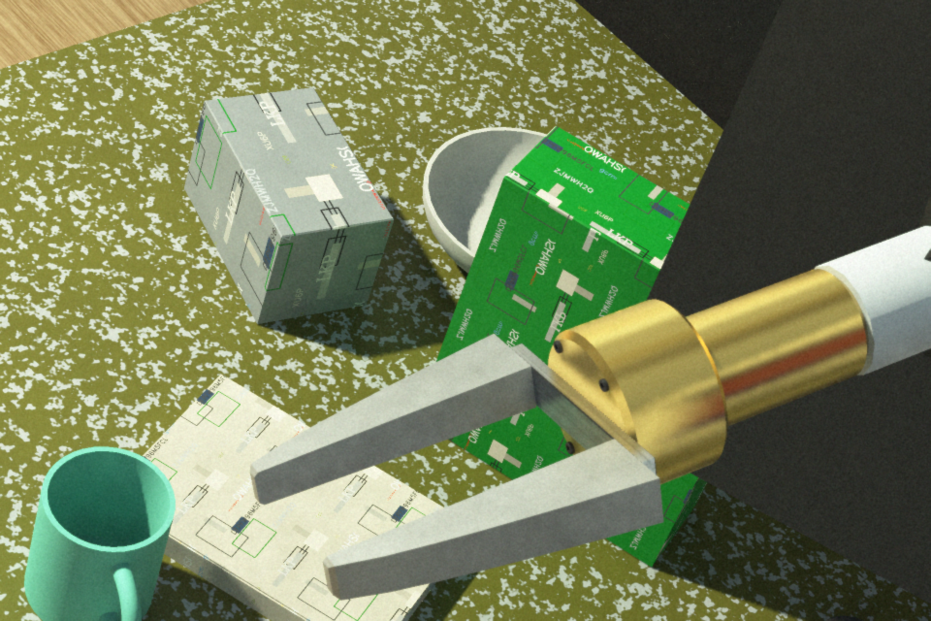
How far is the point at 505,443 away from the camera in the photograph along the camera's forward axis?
1.281 meters

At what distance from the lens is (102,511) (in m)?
1.167

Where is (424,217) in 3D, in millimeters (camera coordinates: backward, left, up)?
(-1439, 27, 62)

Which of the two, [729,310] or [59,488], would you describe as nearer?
[729,310]

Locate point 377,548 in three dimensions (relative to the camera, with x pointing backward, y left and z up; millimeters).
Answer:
(-725, 30, -80)

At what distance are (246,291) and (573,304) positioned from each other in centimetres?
24.1

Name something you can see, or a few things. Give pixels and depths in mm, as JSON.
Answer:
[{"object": "book", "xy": [279, 533], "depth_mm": 1199}]

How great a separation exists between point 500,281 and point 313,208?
14.9cm

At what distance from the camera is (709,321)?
0.800 meters

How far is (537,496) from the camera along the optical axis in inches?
29.08

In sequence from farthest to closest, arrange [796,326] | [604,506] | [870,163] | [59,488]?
[59,488] > [870,163] > [796,326] > [604,506]

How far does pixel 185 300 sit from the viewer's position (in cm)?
132.9

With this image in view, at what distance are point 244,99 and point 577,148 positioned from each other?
25.5 centimetres

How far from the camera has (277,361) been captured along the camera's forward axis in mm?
1313

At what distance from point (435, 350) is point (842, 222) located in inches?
15.66

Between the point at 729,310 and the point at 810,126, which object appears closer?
the point at 729,310

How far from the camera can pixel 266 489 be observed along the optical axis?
0.781m

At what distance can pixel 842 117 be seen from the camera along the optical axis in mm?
982
